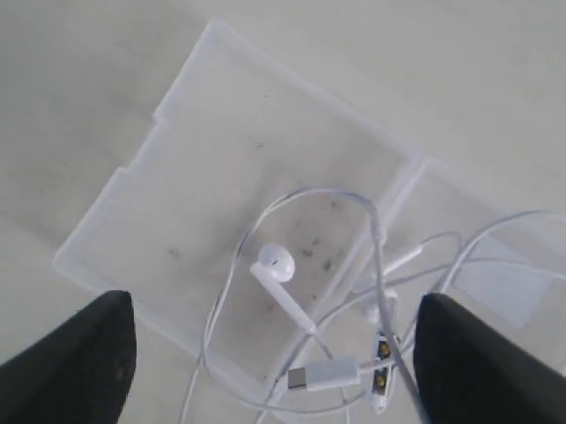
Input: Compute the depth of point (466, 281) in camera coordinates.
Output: ~7.9 inches
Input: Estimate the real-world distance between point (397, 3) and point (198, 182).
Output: ~4.5 inches
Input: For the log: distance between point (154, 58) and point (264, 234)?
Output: ~3.5 inches
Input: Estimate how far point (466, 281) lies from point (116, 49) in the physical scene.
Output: ~6.9 inches
